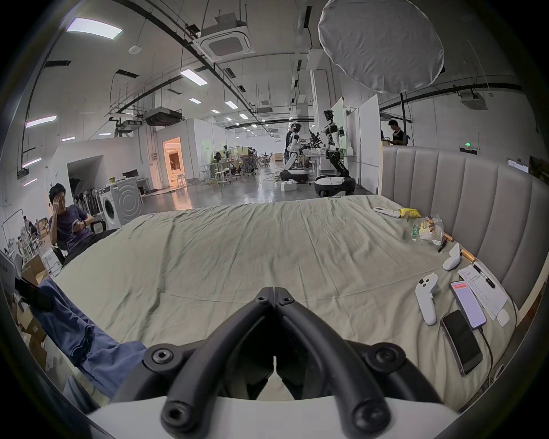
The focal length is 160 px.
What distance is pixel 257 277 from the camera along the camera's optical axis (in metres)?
0.408

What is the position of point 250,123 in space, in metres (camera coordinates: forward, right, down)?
(6.496, -1.108, -4.348)

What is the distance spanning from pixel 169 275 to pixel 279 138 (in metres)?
7.410

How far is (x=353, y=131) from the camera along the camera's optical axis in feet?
10.131

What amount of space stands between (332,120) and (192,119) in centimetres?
630.2

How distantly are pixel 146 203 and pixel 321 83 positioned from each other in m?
7.431

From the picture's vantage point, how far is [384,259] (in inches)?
16.07

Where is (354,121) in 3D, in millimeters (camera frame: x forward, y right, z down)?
(2924, 1799, -2210)

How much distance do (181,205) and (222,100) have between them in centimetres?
562.9

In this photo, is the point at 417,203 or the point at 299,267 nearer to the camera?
the point at 299,267

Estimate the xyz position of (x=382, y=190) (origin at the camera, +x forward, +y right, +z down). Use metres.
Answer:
(0.959, 0.751, -0.204)

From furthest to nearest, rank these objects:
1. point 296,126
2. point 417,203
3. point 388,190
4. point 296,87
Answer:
point 296,87 > point 296,126 > point 388,190 > point 417,203

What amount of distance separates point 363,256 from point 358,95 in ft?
24.847

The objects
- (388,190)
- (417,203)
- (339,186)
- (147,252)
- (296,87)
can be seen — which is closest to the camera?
(147,252)

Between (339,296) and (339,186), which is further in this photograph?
(339,186)

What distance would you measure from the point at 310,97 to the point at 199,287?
25.453 feet

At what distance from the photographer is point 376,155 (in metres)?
2.240

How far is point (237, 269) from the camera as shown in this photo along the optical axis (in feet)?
1.461

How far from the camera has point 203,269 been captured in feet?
1.464

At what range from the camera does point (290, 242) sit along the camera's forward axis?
0.563 metres

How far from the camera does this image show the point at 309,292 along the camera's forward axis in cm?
34.7

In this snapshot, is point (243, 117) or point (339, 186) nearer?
point (339, 186)

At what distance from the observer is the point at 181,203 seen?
12.098 ft
